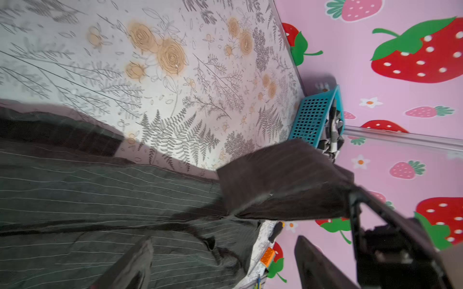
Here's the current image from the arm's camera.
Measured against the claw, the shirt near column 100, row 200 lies left.
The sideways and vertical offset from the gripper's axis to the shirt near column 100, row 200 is 6.0 inches to the left and 2.0 inches down.
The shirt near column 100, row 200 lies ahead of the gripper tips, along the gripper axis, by 3.7 inches.
